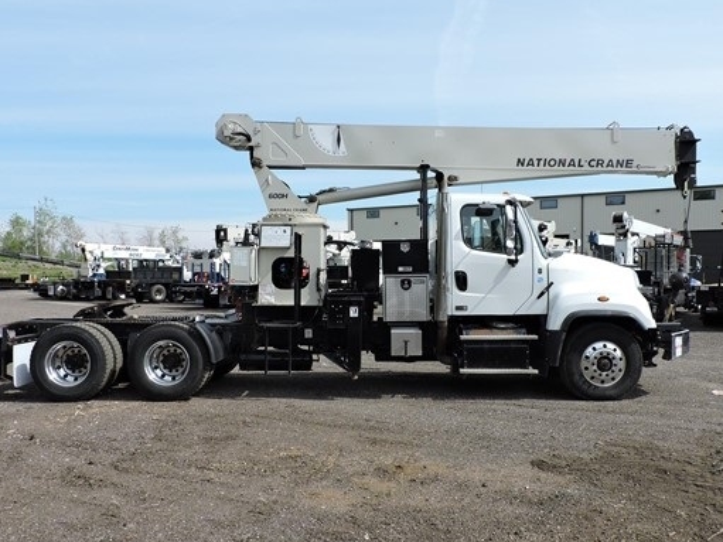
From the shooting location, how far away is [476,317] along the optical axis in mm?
9321

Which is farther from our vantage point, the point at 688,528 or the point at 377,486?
the point at 377,486

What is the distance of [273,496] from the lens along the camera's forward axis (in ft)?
17.1

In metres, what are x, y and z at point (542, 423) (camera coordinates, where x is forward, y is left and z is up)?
(7.54, -2.01, -1.70)

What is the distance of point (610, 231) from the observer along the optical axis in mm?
51364

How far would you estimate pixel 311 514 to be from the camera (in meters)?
4.81

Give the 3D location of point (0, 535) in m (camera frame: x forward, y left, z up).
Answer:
(4.51, 2.36, -1.73)

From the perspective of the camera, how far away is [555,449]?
6.46 meters

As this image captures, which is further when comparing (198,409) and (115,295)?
(115,295)

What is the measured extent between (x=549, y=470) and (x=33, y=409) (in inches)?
244

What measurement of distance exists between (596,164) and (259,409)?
19.1 ft

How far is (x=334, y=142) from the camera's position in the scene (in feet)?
32.3

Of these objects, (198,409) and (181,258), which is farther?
(181,258)

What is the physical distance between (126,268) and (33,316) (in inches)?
616

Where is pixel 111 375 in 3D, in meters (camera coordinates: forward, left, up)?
(8.96, 3.25, -1.36)

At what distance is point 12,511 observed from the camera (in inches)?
194

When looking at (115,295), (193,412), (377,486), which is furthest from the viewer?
(115,295)

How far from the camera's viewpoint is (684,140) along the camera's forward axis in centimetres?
987

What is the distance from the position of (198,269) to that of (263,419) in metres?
31.7

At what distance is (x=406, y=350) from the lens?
364 inches

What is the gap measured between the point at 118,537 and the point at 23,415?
434cm

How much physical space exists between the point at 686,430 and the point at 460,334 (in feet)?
9.95

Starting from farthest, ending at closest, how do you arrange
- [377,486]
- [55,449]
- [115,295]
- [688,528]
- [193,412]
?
[115,295] > [193,412] > [55,449] > [377,486] > [688,528]
